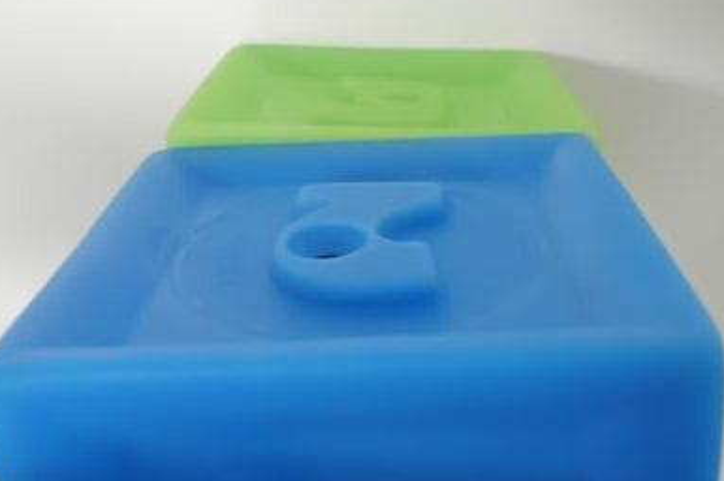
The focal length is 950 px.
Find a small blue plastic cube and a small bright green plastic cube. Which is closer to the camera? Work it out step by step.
Small blue plastic cube: pixel (363, 371), depth ≈ 7.0 cm
Small bright green plastic cube: pixel (271, 93), depth ≈ 14.2 cm
Compare the depths: 7.0 < 14.2
Closer: small blue plastic cube
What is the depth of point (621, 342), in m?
0.071
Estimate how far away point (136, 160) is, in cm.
17.4
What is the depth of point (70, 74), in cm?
17.0
